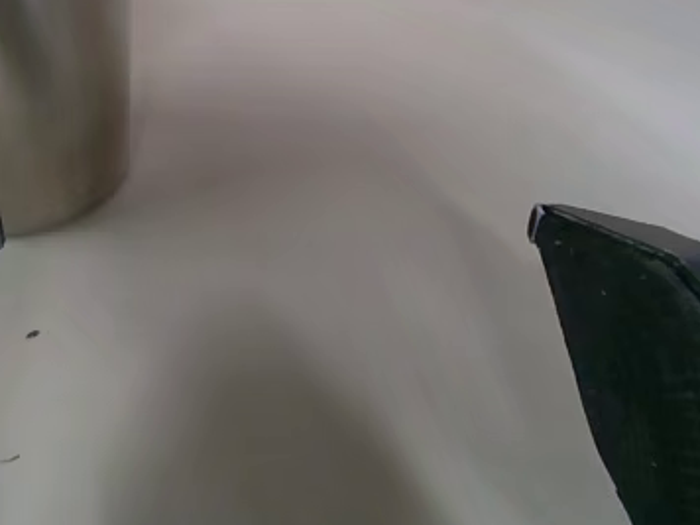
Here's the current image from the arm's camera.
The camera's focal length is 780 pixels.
The surface at (170, 109) lies at roughly 18 cm from the camera.
The segment joining the surface at (67, 24) and the surface at (128, 266) has a length of 5 cm.
The surface at (128, 266) has a depth from the camera of 14 cm.
Of the surface at (231, 288) and the surface at (142, 494), the lower depth value goes to the surface at (142, 494).
Seen from the camera, of the surface at (67, 24) and the surface at (175, 142) the further one is the surface at (175, 142).
Measured from the camera, the surface at (486, 413) is 13 cm away.
